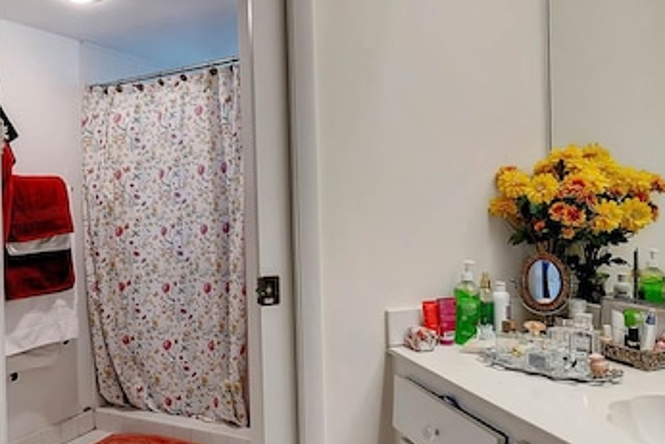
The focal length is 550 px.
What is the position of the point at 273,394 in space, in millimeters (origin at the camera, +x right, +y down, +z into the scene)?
(-166, 472, 1495)

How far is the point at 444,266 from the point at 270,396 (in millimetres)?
618

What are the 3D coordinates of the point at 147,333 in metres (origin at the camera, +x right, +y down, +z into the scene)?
(-1.01, 0.60, 2.89)

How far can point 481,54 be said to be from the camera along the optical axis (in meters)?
1.64

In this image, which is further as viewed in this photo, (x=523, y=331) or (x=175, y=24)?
(x=175, y=24)

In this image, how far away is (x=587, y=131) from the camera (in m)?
1.66

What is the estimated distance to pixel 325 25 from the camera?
1.48 meters

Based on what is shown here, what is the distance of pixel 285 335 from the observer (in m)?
1.50

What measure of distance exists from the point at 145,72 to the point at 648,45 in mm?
2782

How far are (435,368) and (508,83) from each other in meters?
0.87

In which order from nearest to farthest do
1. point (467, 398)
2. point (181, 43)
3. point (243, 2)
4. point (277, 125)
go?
point (467, 398) < point (277, 125) < point (243, 2) < point (181, 43)

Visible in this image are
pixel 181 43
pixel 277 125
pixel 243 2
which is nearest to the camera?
pixel 277 125

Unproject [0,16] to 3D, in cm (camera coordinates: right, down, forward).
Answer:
(-161, -100, 250)

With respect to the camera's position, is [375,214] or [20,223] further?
[20,223]

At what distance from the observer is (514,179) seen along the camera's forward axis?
1.62 meters

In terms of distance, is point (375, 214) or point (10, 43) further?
point (10, 43)

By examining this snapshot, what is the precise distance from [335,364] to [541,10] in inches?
48.0

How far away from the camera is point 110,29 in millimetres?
2782

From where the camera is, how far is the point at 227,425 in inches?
109

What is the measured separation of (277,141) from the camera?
1469 mm

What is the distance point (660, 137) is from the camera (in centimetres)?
153

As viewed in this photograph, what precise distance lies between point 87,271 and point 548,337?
2.43 meters

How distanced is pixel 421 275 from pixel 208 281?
151cm
